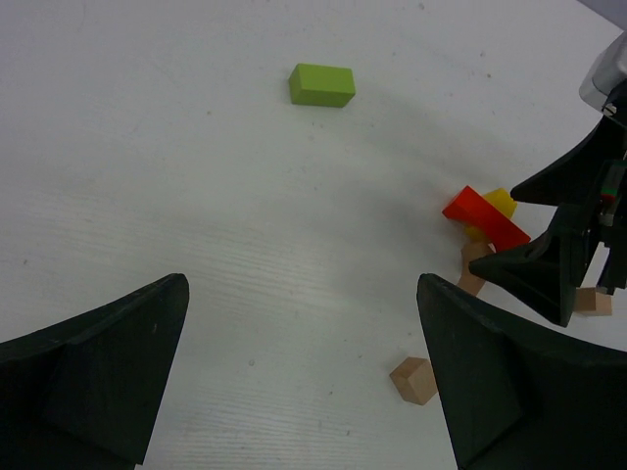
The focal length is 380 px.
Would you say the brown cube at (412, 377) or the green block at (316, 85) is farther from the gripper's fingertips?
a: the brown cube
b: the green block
b
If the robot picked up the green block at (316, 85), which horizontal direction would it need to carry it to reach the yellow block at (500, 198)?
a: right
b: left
a
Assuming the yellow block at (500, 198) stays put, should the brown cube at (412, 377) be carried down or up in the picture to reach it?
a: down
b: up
b
